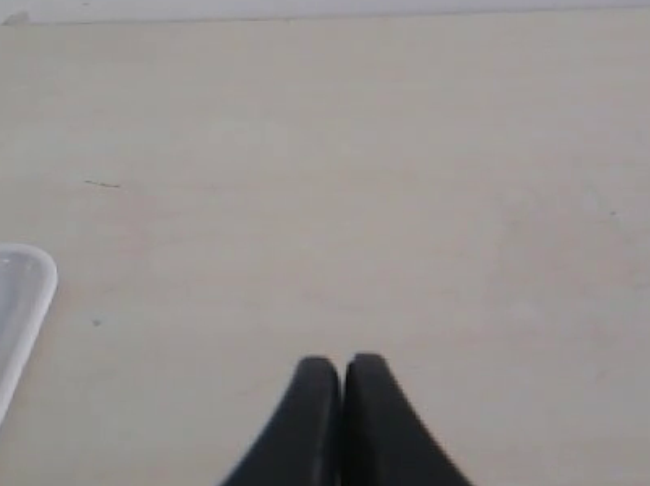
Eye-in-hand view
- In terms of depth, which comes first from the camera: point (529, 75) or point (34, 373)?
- Point (34, 373)
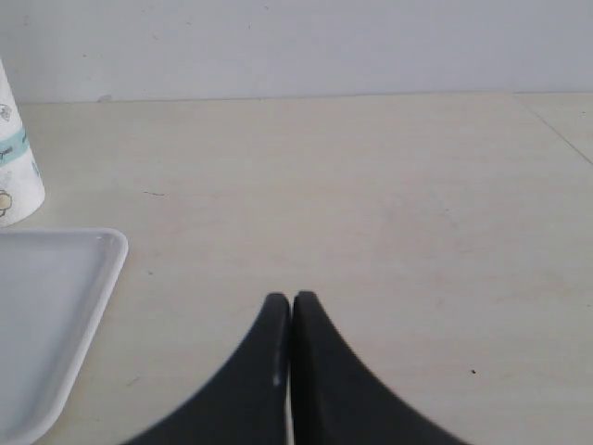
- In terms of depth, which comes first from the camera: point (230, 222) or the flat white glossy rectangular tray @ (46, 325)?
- The flat white glossy rectangular tray @ (46, 325)
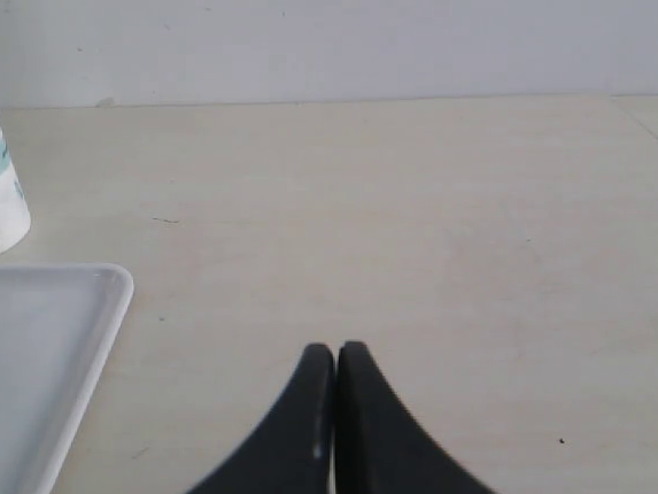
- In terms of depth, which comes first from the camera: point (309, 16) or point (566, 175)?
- Point (566, 175)
